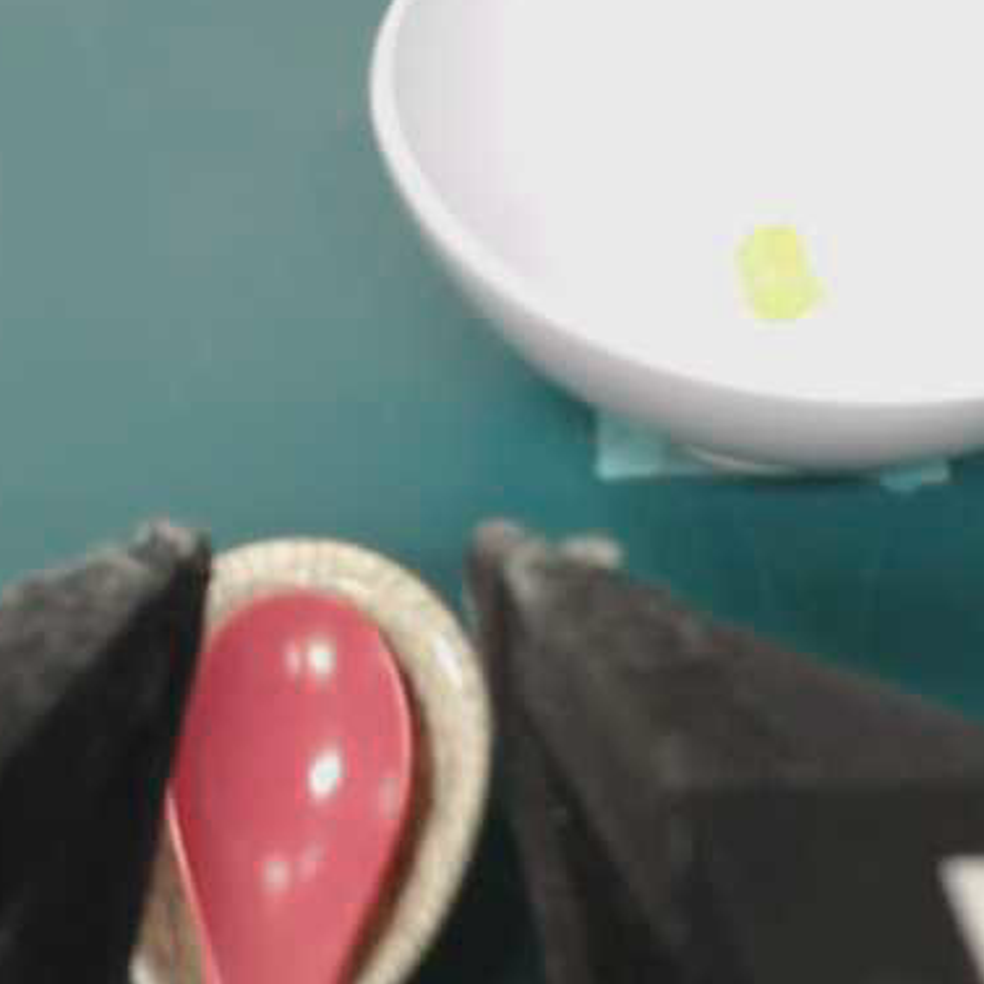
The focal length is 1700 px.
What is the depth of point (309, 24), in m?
0.421
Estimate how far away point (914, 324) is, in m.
0.337
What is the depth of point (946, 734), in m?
0.095
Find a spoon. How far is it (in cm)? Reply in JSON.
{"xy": [296, 784], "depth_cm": 25.9}
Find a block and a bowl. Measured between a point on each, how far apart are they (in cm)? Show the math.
Block: at (776, 275), depth ≈ 32.6 cm
Bowl: at (901, 16), depth ≈ 35.5 cm
Difference across the image ≈ 6.7 cm
Depth difference = 35.5 - 32.6 = 2.9 cm
Distance = √(difference across the image² + depth difference²) = √(6.7² + 2.9²) = 7.3 cm
